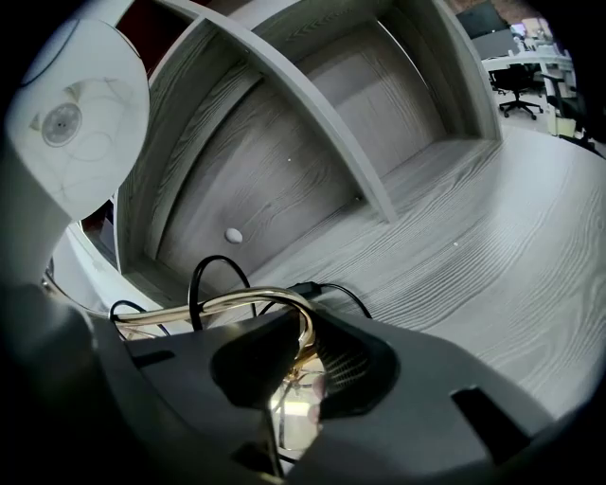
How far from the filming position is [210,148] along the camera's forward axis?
0.708ft

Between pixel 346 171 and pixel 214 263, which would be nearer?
pixel 346 171

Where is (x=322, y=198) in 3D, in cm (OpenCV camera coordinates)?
(3.6, -8.5, 28.0)

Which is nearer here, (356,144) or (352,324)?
(352,324)

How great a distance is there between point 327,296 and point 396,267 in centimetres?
8.6

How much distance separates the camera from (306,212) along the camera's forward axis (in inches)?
11.75

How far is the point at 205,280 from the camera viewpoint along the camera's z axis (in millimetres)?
433

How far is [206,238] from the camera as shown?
0.340 m

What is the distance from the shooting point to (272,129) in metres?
0.206

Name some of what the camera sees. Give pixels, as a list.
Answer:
- globe (80, 122)
- black cable (196, 292)
- bent brass tube (241, 300)

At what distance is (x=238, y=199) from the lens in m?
0.283

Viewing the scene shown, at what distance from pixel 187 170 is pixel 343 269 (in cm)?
33.4

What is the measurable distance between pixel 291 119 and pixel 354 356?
30.0 cm

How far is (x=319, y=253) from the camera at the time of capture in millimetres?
238

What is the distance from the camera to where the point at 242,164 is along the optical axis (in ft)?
0.790

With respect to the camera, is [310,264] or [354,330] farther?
[310,264]

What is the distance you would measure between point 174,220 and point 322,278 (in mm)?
399

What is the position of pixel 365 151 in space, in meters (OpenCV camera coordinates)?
(0.111, -0.162, 0.223)
